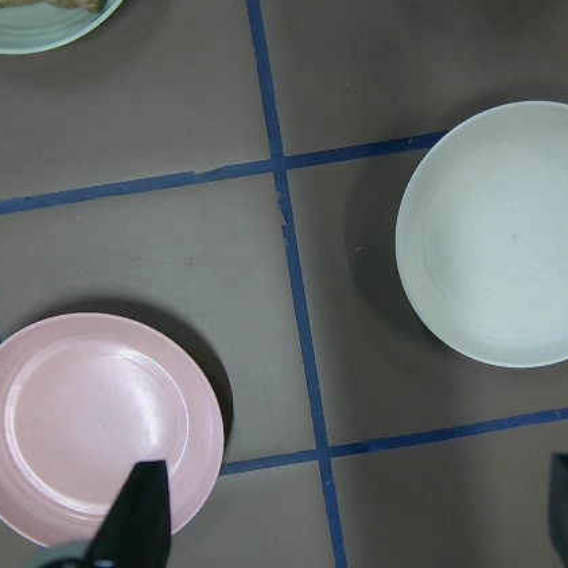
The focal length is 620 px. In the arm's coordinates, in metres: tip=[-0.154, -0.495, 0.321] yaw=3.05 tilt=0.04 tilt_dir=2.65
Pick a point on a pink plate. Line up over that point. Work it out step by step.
Pink plate: pixel (82, 396)
Where the gripper would land: (309, 265)
Gap right in the image ≈ -0.185 m
Gap up in the image ≈ -0.100 m
Image right, in the arm's axes = (cos(yaw), sin(yaw)) = (cos(3.05), sin(3.05)) = (-0.996, 0.091)
Image up, in the arm's axes = (-sin(yaw), cos(yaw)) = (-0.091, -0.996)
Move = gap right × image right + gap up × image up = -0.185 × (-0.996, 0.091) + (-0.100) × (-0.091, -0.996) = (0.193, 0.083) m
Goal = tip + move = (-0.154, -0.495) + (0.193, 0.083) = (0.039, -0.412) m
Distance to move = √(0.193² + 0.083²) = 0.210 m
Lined up to begin with (within 0.02 m)? 0.210 ≥ 0.02, so no
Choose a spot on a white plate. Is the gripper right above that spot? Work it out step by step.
White plate: pixel (528, 228)
Where the gripper would land: (309, 265)
Gap right in the image ≈ 0.171 m
Gap up in the image ≈ 0.026 m
Image right, in the arm's axes = (cos(yaw), sin(yaw)) = (cos(3.05), sin(3.05)) = (-0.996, 0.091)
Image up, in the arm's axes = (-sin(yaw), cos(yaw)) = (-0.091, -0.996)
Move = gap right × image right + gap up × image up = 0.171 × (-0.996, 0.091) + 0.026 × (-0.091, -0.996) = (-0.173, -0.010) m
Goal = tip + move = (-0.154, -0.495) + (-0.173, -0.010) = (-0.327, -0.505) m
Distance to move = √((-0.173)² + (-0.010)²) = 0.173 m
Lined up (within 0.02 m)? 0.173 ≥ 0.02, so no
